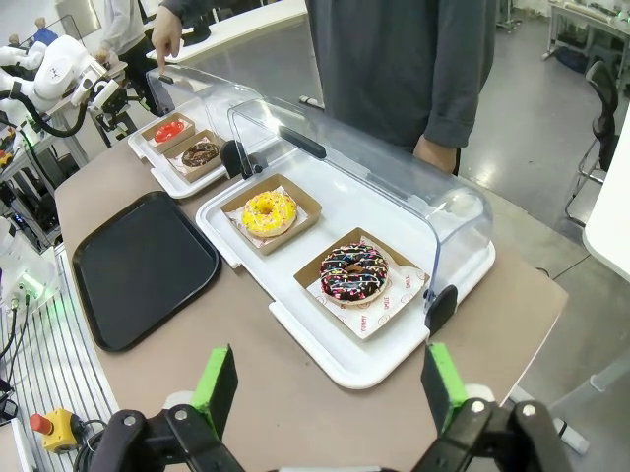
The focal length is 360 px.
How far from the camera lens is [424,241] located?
0.531 metres

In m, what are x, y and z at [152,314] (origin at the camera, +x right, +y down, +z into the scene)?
(-0.269, 0.117, 0.537)

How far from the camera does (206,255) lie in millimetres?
601

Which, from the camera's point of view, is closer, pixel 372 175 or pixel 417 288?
pixel 372 175

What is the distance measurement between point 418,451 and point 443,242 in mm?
238

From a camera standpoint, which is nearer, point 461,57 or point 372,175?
point 372,175

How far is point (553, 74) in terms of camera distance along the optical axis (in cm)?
249.2

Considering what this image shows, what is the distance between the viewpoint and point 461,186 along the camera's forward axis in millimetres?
382

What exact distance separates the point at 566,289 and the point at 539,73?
2371mm

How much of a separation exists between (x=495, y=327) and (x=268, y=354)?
309 mm

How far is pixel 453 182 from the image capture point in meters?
0.383

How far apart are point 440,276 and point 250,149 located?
436 mm

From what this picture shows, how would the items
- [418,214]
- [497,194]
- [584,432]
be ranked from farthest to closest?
[497,194], [584,432], [418,214]

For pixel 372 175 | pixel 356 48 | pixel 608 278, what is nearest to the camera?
pixel 372 175

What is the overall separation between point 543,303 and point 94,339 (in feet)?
2.318

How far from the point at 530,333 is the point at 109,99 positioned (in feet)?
3.243

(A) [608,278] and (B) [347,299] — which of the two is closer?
(B) [347,299]

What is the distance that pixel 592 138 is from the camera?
6.110ft

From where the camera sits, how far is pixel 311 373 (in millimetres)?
435

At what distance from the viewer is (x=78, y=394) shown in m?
0.600

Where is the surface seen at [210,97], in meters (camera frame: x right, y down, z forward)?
(-0.200, -0.275, 0.616)

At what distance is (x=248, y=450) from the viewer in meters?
0.377

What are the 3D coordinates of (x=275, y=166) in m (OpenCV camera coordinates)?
(-0.081, -0.153, 0.700)
